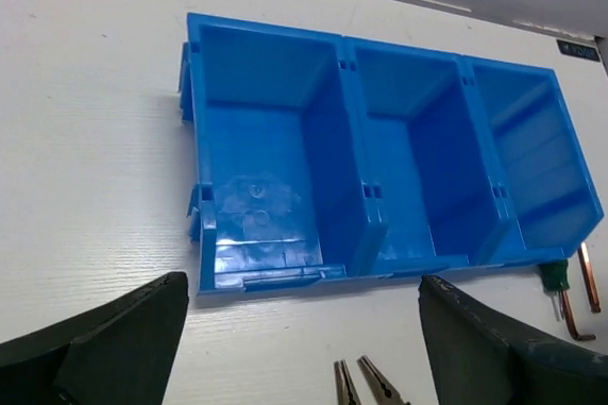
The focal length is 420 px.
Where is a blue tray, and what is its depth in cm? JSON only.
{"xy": [356, 158], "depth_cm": 38.4}
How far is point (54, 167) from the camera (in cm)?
39.1
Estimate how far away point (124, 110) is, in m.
0.432
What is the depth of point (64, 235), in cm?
37.8
